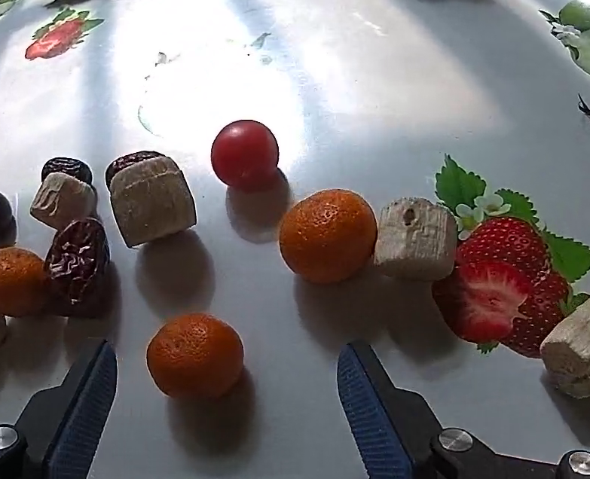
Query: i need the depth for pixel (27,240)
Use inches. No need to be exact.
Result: 8 in
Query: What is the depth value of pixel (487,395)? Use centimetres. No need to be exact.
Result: 14 cm
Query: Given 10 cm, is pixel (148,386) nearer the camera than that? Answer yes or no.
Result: no
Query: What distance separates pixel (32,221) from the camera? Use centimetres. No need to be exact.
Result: 21 cm
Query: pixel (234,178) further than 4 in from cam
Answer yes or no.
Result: yes
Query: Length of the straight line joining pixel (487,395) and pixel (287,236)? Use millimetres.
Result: 92 mm
